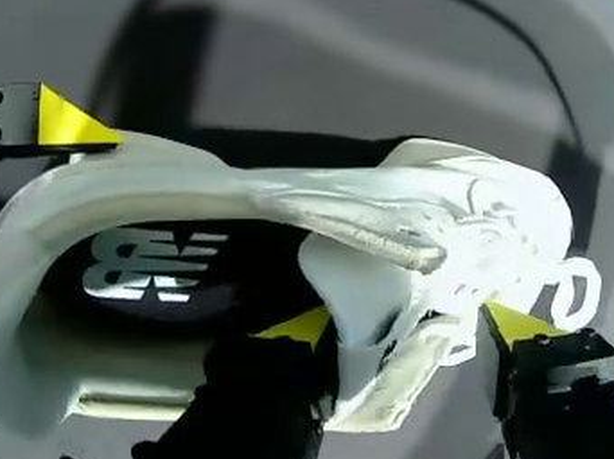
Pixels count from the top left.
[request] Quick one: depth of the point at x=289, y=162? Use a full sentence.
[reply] The range from the camera to the point at x=289, y=162 is 19 cm.
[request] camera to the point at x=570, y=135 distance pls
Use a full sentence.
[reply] The distance between the lens and the point at x=570, y=135 is 26 cm.
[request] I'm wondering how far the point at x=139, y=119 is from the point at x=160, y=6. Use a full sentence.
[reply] The point at x=139, y=119 lies at a distance from the point at x=160, y=6 of about 5 cm.
